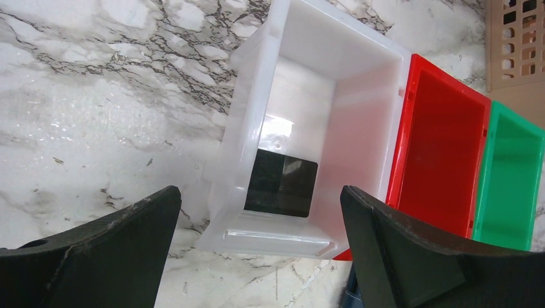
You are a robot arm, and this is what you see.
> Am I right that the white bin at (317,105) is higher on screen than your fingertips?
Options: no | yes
yes
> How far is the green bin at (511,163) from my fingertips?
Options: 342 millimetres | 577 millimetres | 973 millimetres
342 millimetres
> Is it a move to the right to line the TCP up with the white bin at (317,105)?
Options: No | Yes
Yes
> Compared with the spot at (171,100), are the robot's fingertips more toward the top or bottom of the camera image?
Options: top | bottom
bottom
